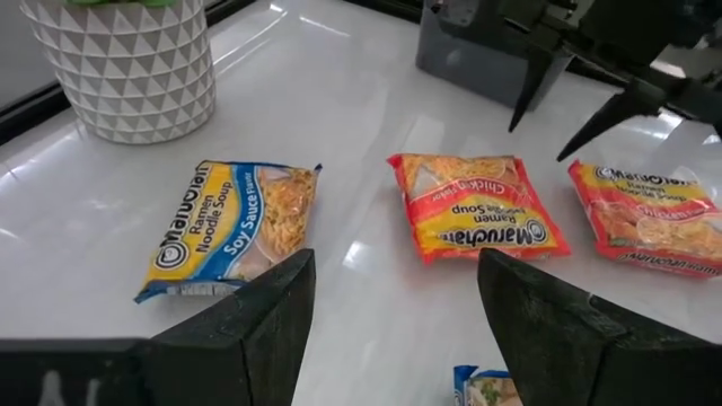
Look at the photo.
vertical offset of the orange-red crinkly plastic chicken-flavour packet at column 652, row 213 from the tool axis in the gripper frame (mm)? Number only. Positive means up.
-66
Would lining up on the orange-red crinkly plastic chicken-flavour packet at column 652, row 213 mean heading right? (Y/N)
Y
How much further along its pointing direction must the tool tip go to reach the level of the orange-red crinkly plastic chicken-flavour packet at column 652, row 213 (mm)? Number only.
218
